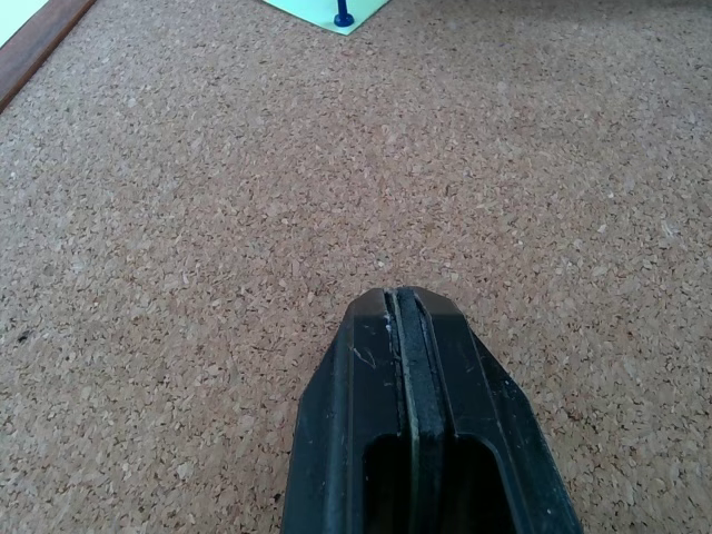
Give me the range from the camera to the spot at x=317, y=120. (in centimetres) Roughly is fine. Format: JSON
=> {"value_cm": 14}
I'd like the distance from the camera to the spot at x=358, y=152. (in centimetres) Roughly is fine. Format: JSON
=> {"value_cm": 14}
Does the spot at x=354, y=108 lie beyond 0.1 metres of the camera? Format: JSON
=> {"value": true}
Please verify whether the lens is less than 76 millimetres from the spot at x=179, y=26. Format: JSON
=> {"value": false}
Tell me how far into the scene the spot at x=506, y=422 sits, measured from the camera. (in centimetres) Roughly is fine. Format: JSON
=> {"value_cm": 6}
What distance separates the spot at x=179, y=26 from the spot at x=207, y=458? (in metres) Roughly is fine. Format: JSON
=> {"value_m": 0.17}
